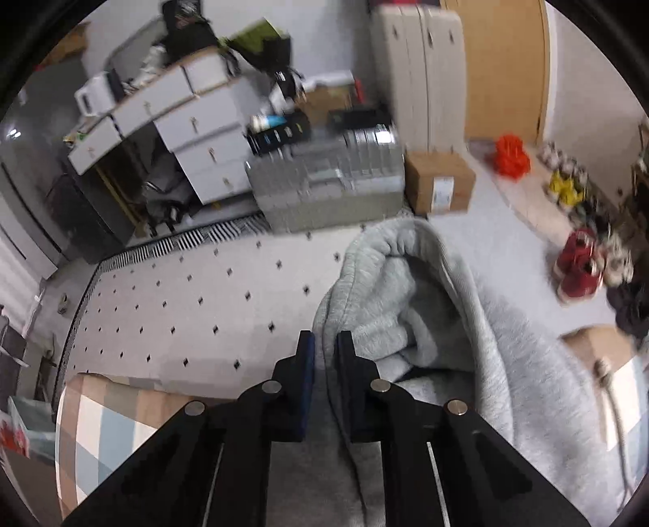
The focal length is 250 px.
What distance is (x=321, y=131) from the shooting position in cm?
60.5

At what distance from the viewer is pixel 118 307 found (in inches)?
31.59

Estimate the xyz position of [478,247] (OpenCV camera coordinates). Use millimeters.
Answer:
(485, -94, 672)

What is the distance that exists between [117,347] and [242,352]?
57.9 centimetres

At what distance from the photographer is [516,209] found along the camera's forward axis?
724 millimetres

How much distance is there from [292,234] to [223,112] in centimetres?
52.3

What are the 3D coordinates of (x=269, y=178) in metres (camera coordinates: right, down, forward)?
(-0.164, -0.299, 0.703)

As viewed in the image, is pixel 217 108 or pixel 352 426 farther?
pixel 217 108

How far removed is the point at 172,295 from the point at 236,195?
1.792 feet

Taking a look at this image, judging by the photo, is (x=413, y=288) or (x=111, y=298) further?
(x=111, y=298)

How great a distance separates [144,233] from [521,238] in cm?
173.5

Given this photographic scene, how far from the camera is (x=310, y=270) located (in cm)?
74.2

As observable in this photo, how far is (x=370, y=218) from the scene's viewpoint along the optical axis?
0.850 metres

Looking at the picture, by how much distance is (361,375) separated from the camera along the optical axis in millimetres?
85

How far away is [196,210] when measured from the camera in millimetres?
1059

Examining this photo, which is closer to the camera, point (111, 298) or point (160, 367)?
point (160, 367)

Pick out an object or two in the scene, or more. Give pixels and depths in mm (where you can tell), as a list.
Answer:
- cardboard box (439, 185): 747 mm
- checked table (106, 422)
- silver suitcase (324, 187): 744 mm

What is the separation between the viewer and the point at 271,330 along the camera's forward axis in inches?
25.06
